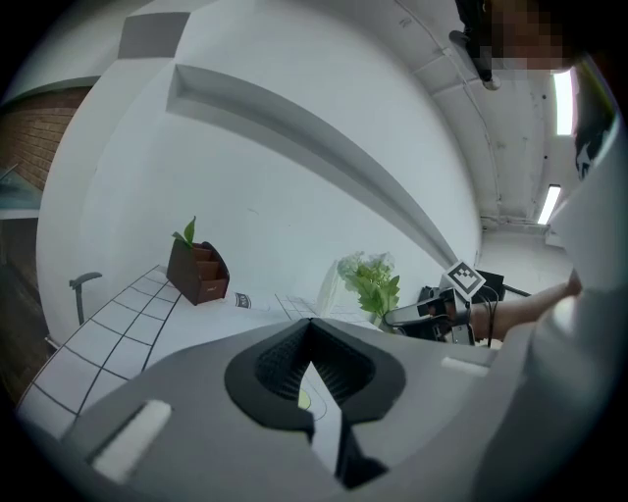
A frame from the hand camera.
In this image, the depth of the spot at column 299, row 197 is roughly 26 inches.
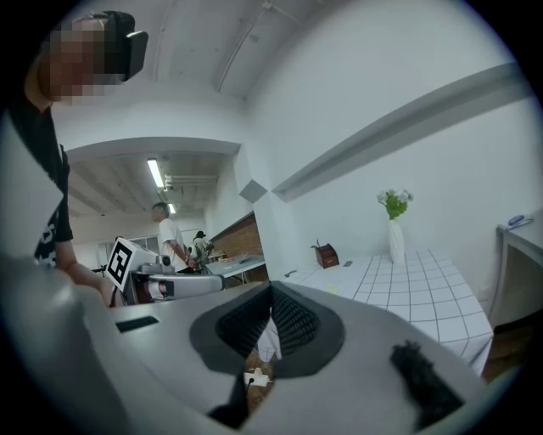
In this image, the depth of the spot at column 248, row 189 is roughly 54 inches.
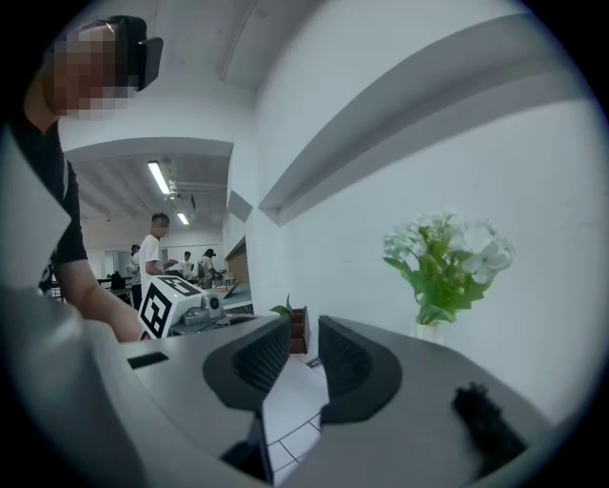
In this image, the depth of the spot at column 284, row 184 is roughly 29 inches.
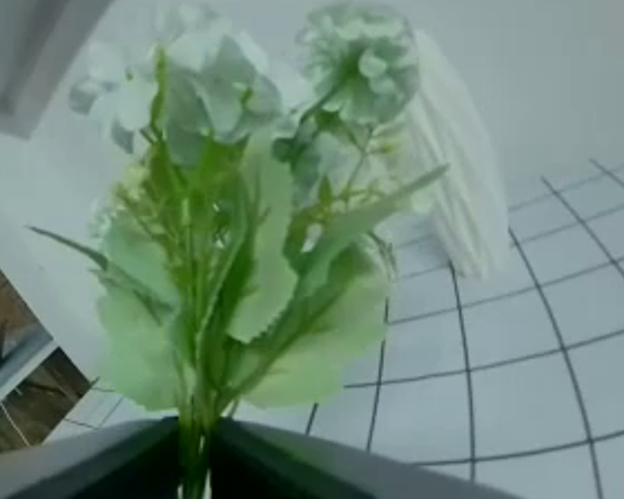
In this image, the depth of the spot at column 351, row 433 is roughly 9 inches.
